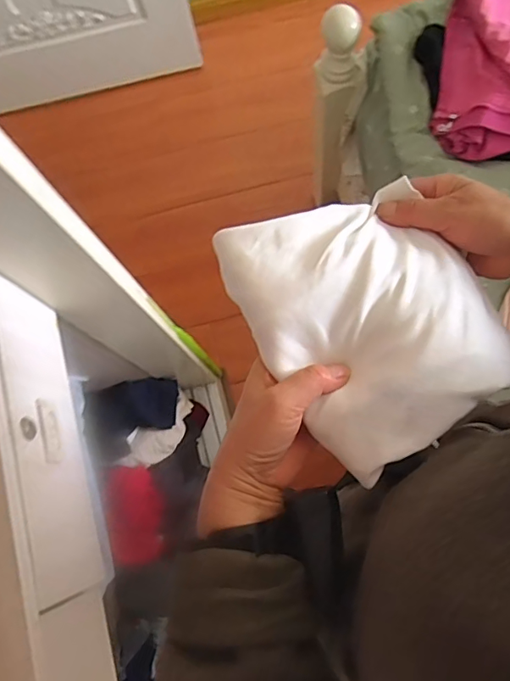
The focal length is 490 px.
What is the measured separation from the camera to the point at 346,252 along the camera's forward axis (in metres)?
0.329

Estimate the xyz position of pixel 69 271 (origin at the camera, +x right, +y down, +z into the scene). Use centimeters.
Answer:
(-20.9, -7.5, 59.1)

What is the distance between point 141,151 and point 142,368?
0.945 meters

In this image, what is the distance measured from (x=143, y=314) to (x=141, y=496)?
426 mm

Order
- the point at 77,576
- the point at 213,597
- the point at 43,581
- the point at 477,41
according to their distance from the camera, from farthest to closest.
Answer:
1. the point at 477,41
2. the point at 77,576
3. the point at 43,581
4. the point at 213,597

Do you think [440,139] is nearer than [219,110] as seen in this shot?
Yes

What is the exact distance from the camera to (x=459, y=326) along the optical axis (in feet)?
1.030

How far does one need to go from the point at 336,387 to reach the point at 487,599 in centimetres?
15.7

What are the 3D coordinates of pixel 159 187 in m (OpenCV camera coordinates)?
(-0.249, -0.404, 1.392)

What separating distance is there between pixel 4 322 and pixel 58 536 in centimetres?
22.7

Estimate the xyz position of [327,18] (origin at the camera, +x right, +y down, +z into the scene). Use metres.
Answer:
(0.130, -0.546, 0.875)

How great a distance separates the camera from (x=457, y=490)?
240 mm

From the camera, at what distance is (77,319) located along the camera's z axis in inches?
27.52

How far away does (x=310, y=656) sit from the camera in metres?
0.266

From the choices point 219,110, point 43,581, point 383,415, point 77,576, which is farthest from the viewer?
point 219,110

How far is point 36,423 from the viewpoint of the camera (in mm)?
522

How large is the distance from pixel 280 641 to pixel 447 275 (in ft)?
0.844

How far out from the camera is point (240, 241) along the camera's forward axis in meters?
0.340

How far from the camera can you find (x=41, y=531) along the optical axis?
0.478 metres

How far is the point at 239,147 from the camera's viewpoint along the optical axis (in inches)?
52.82

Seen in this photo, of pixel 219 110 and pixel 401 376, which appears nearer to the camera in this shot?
pixel 401 376

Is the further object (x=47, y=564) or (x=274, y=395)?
(x=47, y=564)

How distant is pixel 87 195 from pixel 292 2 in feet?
2.781
